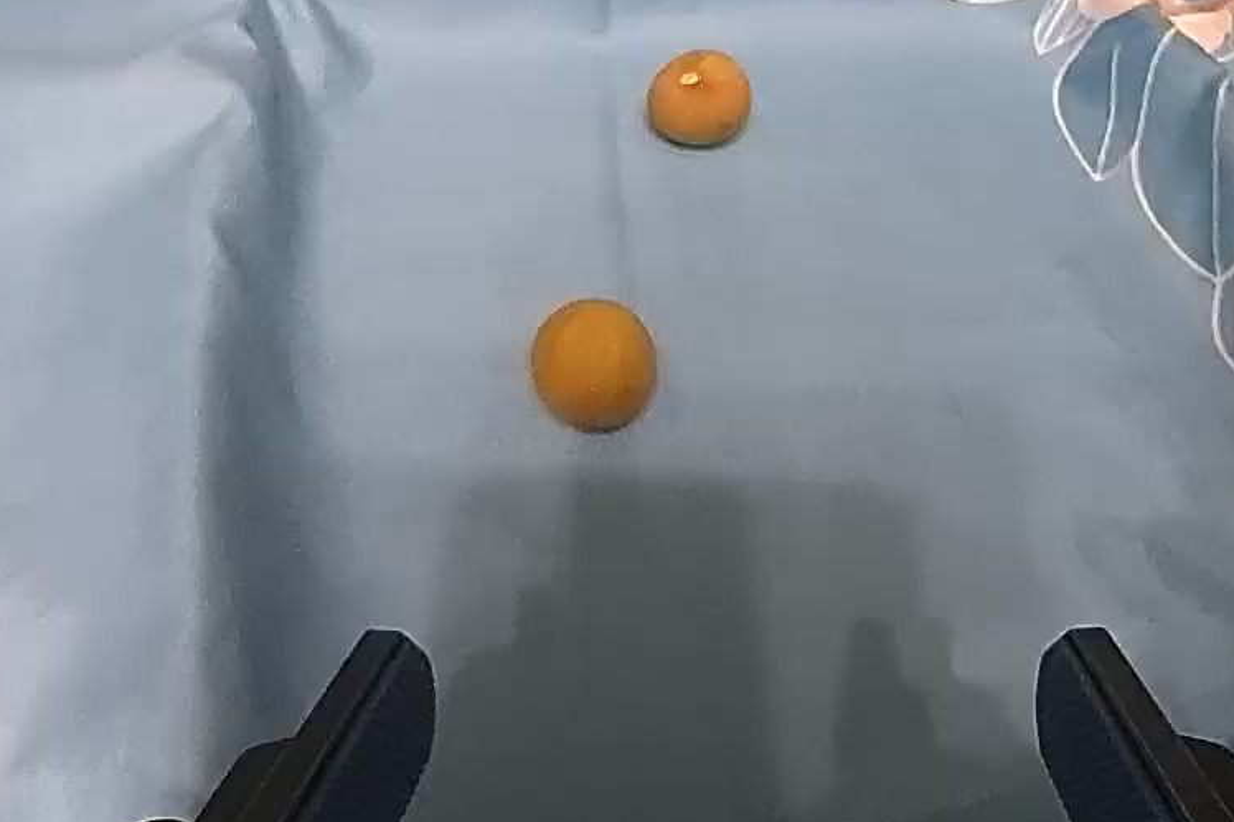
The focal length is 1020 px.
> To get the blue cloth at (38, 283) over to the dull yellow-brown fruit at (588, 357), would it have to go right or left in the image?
right
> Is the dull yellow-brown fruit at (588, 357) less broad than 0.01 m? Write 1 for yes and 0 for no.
0
